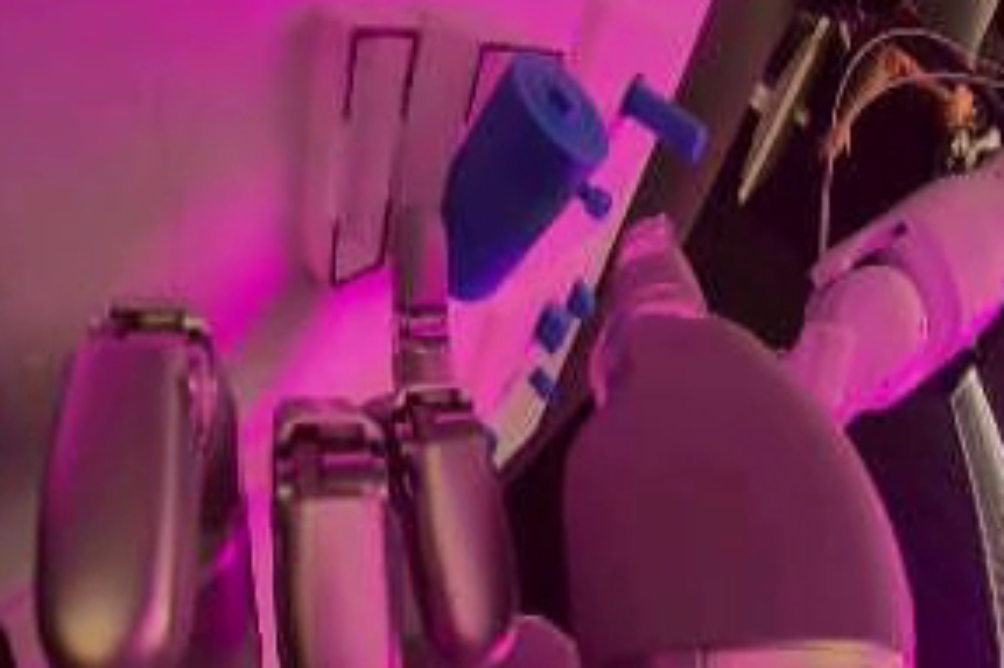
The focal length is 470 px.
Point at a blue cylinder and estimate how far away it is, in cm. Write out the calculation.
Position in the image: (522, 166)
Opposite edges: (459, 154), (565, 207)
Size in pixels = sqrt((565 - 459)^2 + (207 - 154)^2) = 119 px
True size: about 3.1 cm
Depth = focal length * true size / size in pixels = 470 * 3.1 / 119 = 12.2 cm
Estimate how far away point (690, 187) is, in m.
0.531
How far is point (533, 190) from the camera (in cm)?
11.9
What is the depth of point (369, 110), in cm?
9.7
